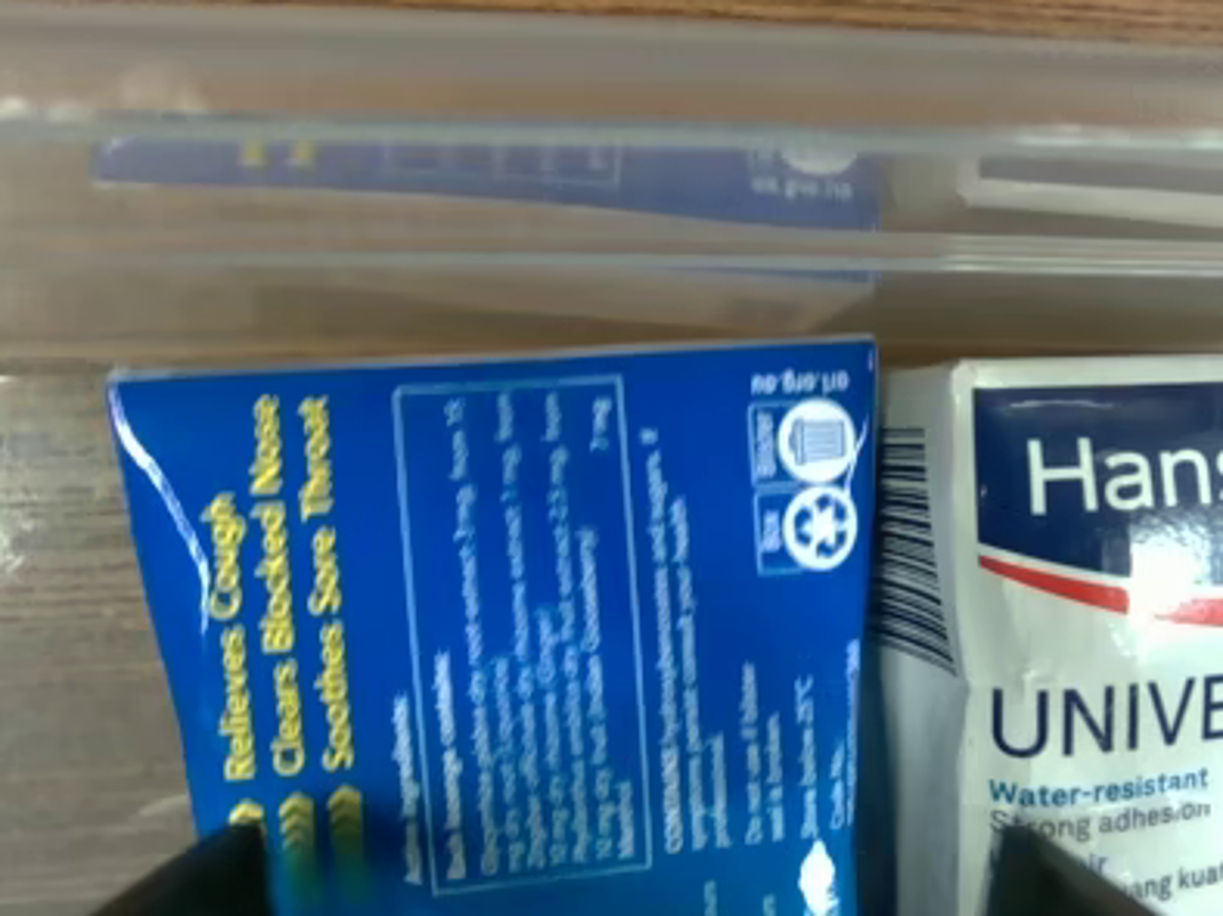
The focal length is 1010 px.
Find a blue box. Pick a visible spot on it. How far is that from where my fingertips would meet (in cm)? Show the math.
Where the fingertips would meet: pixel (623, 877), depth ≈ 9.5 cm
Blue box: pixel (513, 684), depth ≈ 10.4 cm
Forward = object depth − fingertip depth = 10.4 − 9.5 = 0.9 cm
Right of the fingertips ≈ -1.1 cm
Down from the fingertips ≈ -1.7 cm
Distance = √(forward² + right² + down²) = √(0.9² + (-1.1)² + (-1.7)²) = 2.2 cm
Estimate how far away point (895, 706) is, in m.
0.117
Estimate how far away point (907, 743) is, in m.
0.116
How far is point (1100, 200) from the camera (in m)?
0.153
